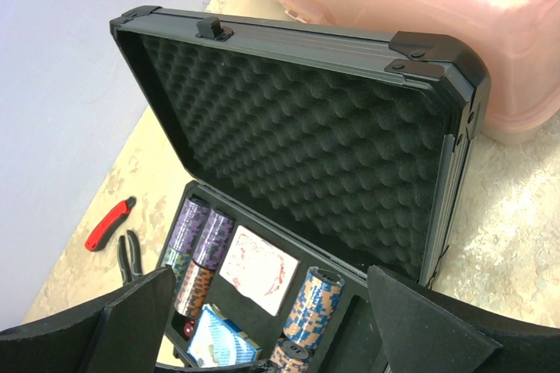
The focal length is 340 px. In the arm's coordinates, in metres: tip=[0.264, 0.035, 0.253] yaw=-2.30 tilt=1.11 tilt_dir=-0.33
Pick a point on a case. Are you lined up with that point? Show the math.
Case: pixel (321, 118)
Where the gripper would land if it went straight down: (420, 270)
Gap right in the image ≈ -0.015 m
Gap up in the image ≈ 0.105 m
Image right, in the arm's axes = (cos(yaw), sin(yaw)) = (cos(-2.30), sin(-2.30)) = (-0.666, -0.746)
Image up, in the arm's axes = (-sin(yaw), cos(yaw)) = (0.746, -0.666)
Move = gap right × image right + gap up × image up = -0.015 × (-0.666, -0.746) + 0.105 × (0.746, -0.666) = (0.088, -0.059) m
New position = tip + move = (0.264, 0.035) + (0.088, -0.059) = (0.352, -0.024) m
Distance to move = √(0.088² + (-0.059)²) = 0.106 m
Lined up (within 0.02 m)? 0.106 ≥ 0.02, so no
